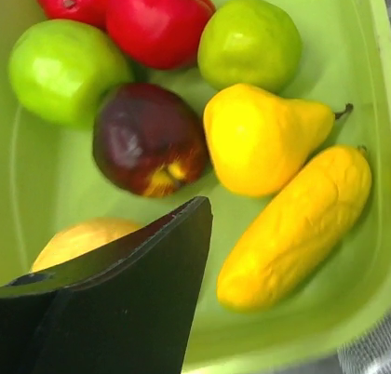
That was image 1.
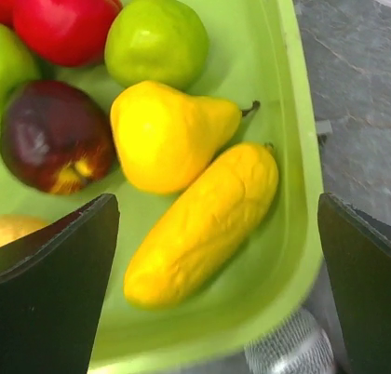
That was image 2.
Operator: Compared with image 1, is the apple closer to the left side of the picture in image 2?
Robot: yes
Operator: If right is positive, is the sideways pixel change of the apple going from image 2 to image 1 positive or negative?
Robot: positive
